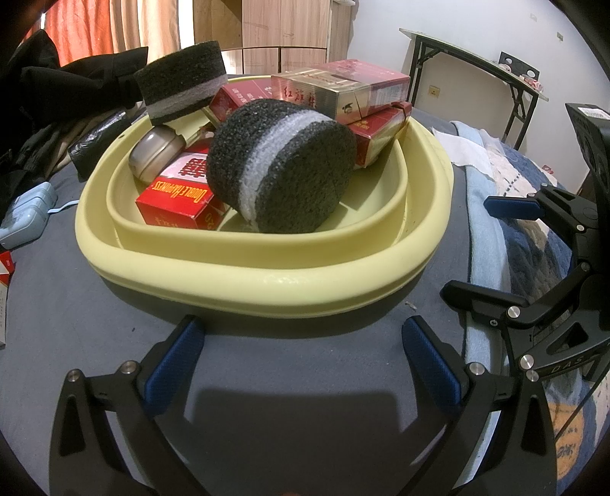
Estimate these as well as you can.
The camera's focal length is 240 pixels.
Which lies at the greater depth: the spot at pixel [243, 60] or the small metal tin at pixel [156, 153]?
The spot at pixel [243, 60] sits farther back.
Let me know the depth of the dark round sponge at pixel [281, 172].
Depth: 7.5 centimeters.
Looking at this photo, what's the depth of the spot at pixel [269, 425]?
The camera is 8.2 centimeters from the spot at pixel [269, 425].
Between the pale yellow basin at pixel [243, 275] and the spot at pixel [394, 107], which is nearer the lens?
The pale yellow basin at pixel [243, 275], by the look of it.
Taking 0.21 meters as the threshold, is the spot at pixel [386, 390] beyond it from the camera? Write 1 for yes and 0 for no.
0
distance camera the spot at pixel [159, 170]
Somewhere near 12.5 centimeters.
